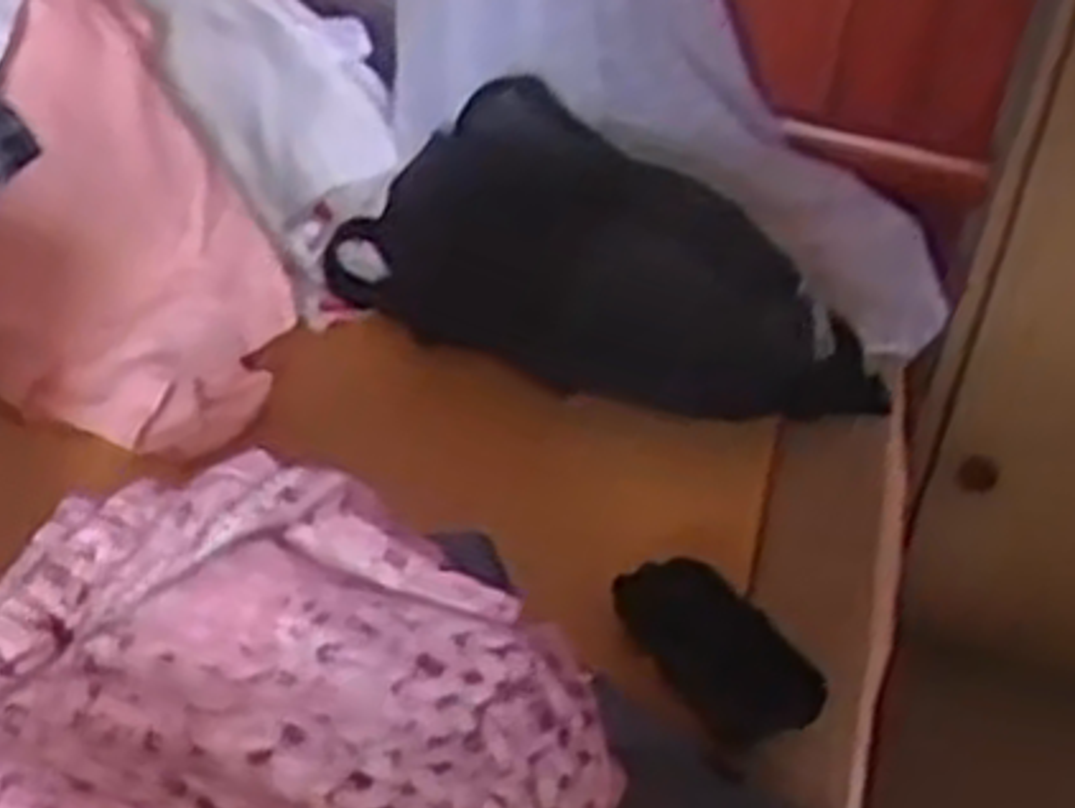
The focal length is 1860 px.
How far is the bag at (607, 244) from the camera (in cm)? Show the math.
Edges: (401, 170), (886, 414)
True span ≈ 29.7 cm
Span in the image = sqrt((886 - 401)^2 + (414 - 170)^2) = 543 px
Depth = focal length * true span / span in the image = 1860 * 29.7 / 543 = 101.7 cm
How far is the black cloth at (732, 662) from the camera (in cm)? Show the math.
Edges: (638, 566), (797, 729)
True span ≈ 10.3 cm
Span in the image = sqrt((797 - 638)^2 + (729 - 566)^2) = 228 px
Depth = focal length * true span / span in the image = 1860 * 10.3 / 228 = 84.0 cm
